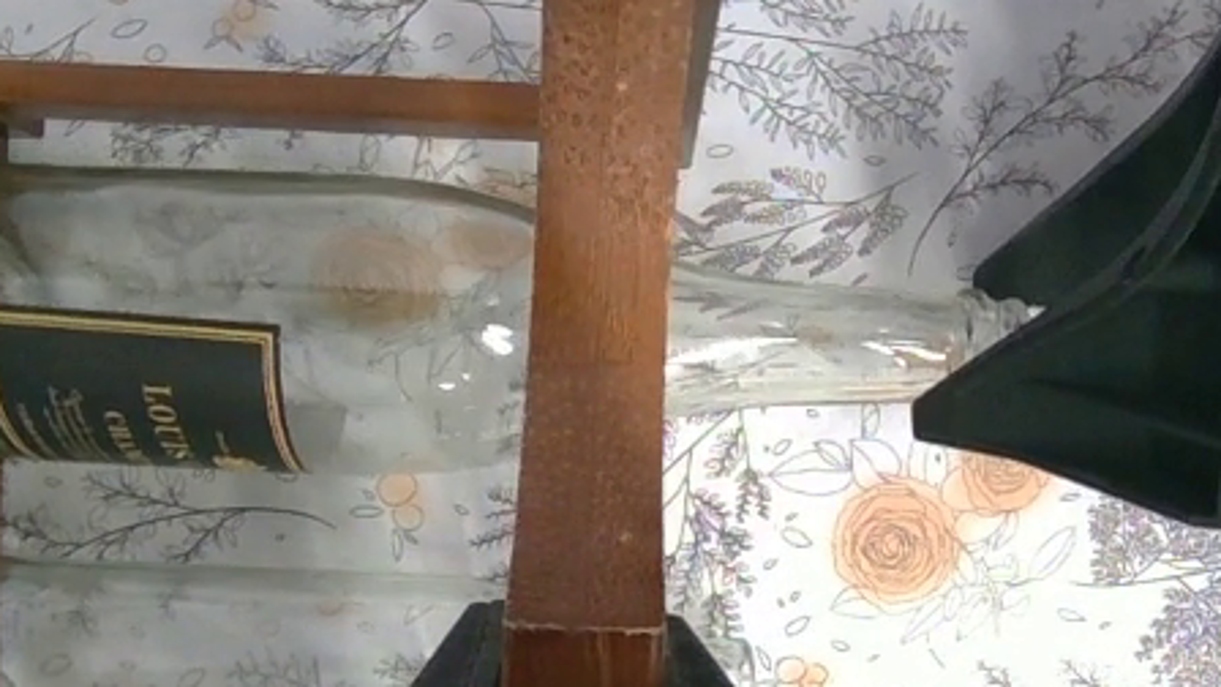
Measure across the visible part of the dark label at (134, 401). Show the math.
Real size: about 3.3 cm
Opposite edges: (131, 461), (139, 317)
Size in pixels = sqrt((139 - 131)^2 + (461 - 317)^2) = 144 px
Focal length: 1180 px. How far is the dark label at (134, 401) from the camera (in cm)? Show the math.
Distance = focal length * real size / size in pixels = 1180 * 3.3 / 144 = 27.0 cm
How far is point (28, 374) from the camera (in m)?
0.258
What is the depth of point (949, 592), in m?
0.369
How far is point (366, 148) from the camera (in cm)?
36.2
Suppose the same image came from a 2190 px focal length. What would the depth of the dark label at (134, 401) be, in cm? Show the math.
Distance = focal length * real size / size in pixels = 2190 * 3.3 / 144 = 50.2 cm
